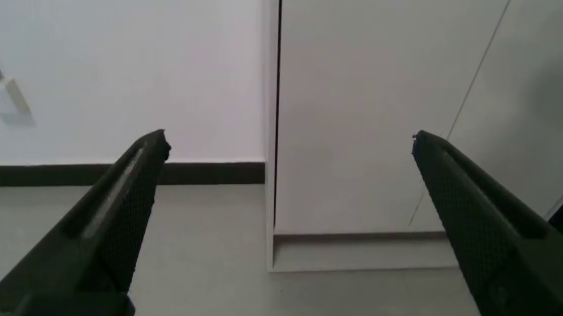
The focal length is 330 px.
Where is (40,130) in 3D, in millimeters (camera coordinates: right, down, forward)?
(-485, -56, 629)

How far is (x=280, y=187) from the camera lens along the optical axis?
0.46 meters

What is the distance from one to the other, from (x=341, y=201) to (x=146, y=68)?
411mm

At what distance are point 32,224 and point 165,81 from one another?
0.41 meters

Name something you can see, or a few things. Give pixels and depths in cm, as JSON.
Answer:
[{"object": "floor", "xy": [196, 260], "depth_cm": 62.0}]

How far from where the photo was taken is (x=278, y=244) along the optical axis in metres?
0.64

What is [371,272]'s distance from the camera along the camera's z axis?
2.084ft

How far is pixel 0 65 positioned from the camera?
1.797 ft

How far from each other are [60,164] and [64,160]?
14 mm

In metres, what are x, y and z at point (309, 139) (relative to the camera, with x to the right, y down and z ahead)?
(0.034, -0.024, 0.411)

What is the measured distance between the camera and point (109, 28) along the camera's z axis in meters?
0.53

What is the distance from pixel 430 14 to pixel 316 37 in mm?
115

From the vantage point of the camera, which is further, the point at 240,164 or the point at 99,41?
the point at 240,164

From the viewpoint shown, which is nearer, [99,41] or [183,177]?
[99,41]

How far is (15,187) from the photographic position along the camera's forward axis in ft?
2.30

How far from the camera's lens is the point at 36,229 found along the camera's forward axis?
63.7 centimetres

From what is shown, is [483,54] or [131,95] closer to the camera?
[483,54]

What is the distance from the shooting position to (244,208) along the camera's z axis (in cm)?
70.9
